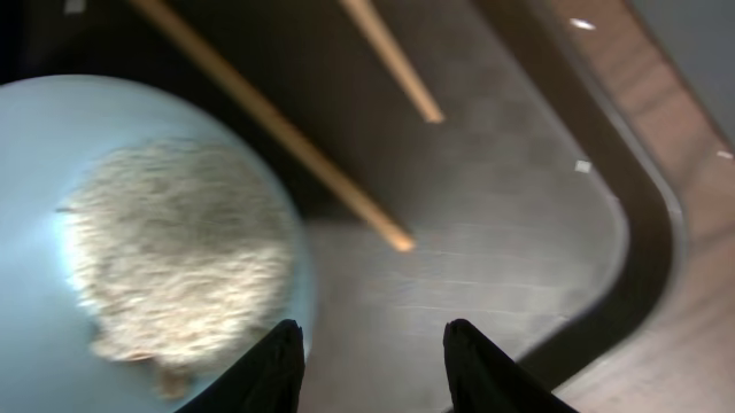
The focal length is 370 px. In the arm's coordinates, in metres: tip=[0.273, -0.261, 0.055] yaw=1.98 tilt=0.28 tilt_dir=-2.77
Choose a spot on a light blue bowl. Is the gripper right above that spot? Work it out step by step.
Light blue bowl: at (72, 116)
Going straight down, the gripper lands at: (366, 262)
Offset right in the picture: about -0.093 m
Offset up in the picture: about 0.057 m
Picture right, in the arm's axes = (cos(yaw), sin(yaw)) = (cos(1.98), sin(1.98)) = (-0.398, 0.917)
Picture up, in the arm's axes = (-sin(yaw), cos(yaw)) = (-0.917, -0.398)
Move = offset right * picture right + offset up * picture up = -0.093 * (-0.398, 0.917) + 0.057 * (-0.917, -0.398) = (-0.015, -0.108) m
Goal = tip + move = (0.273, -0.261) + (-0.015, -0.108) = (0.258, -0.369) m
Distance to move = sqrt((-0.015)^2 + (-0.108)^2) = 0.109 m
Lined up (within 0.02 m)? 0.109 >= 0.02, so no
